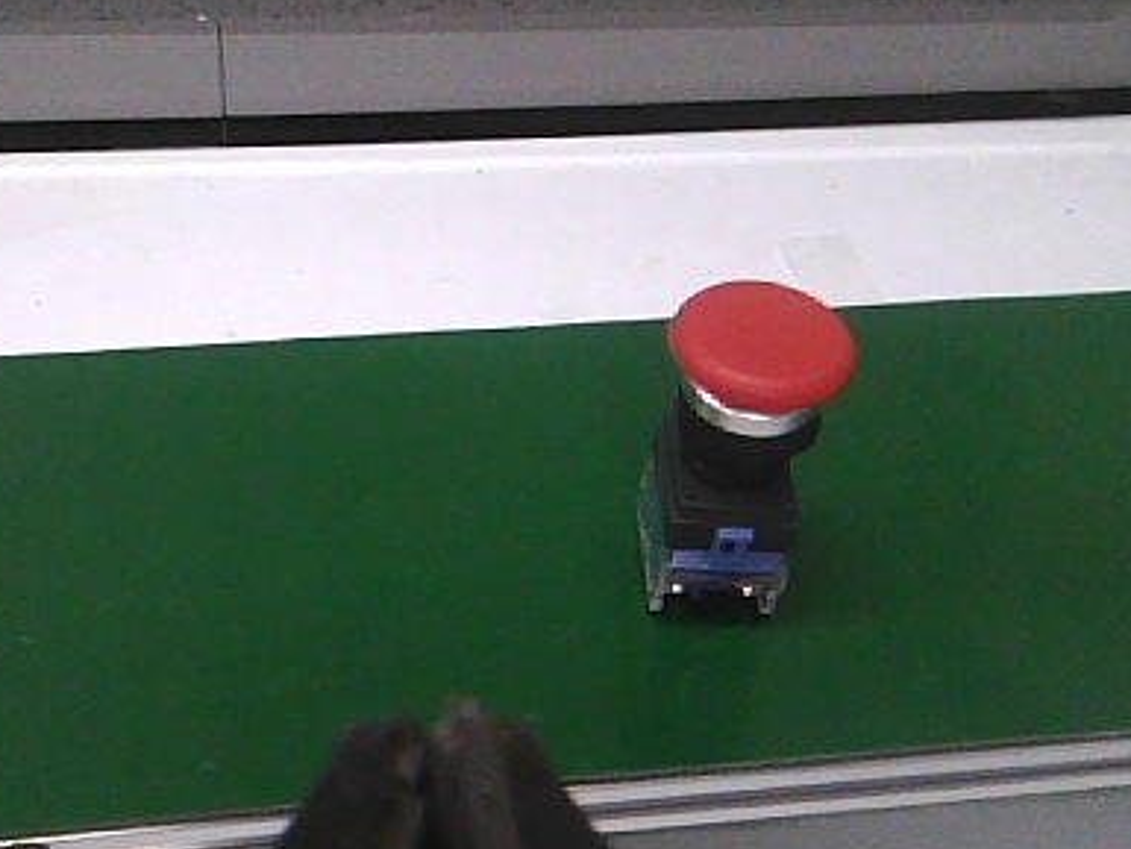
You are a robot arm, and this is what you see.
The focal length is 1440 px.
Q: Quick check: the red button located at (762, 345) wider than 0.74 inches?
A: yes
